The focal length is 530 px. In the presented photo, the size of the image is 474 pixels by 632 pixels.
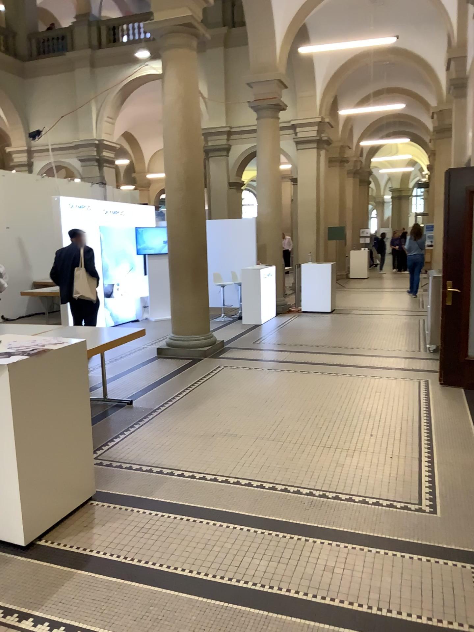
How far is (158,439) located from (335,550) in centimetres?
188

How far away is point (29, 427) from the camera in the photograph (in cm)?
269

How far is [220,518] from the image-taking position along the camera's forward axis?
2969mm

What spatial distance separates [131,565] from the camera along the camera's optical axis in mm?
2555

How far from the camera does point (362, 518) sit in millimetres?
2938

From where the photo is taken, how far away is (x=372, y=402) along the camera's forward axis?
4.80 meters

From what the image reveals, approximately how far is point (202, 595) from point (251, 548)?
0.41 metres

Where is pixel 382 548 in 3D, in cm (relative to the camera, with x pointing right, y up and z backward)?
(73, -118, -265)

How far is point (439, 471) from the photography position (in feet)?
11.4

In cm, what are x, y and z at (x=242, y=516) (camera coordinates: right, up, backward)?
(2, -115, -299)

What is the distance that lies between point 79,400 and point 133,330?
1804 millimetres

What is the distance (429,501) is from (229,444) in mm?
1506

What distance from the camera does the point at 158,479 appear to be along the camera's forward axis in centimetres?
347

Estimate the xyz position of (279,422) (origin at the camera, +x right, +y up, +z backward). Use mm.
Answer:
(346, -912, -4441)

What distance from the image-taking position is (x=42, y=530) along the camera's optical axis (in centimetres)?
285

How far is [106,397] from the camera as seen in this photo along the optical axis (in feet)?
16.3

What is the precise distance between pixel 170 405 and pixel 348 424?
166 cm
